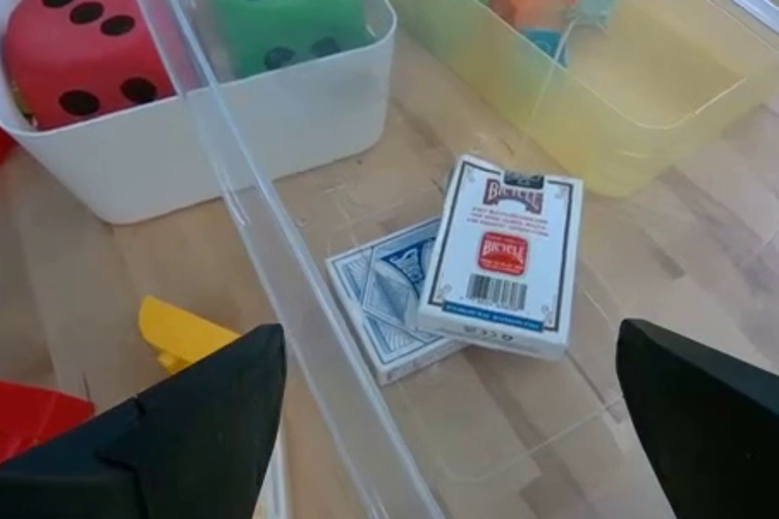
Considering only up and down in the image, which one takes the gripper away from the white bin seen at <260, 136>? down
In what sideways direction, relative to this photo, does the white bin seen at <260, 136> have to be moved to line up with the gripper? right
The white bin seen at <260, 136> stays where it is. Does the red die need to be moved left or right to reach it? right
